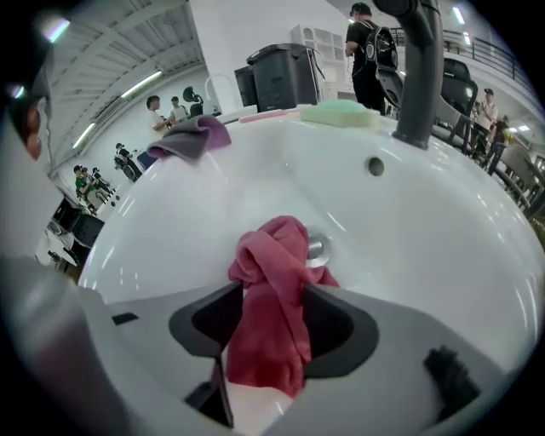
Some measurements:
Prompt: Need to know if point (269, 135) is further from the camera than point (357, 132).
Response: Yes.

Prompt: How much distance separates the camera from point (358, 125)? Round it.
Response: Roughly 13 centimeters.

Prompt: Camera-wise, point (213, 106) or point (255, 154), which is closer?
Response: Point (255, 154).

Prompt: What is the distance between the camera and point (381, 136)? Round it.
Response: Roughly 11 centimeters.

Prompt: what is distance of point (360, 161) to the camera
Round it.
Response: Roughly 12 centimeters.

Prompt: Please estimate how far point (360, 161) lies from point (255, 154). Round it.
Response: Roughly 21 centimeters.

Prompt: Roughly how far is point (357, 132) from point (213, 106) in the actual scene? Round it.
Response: Roughly 334 centimeters.

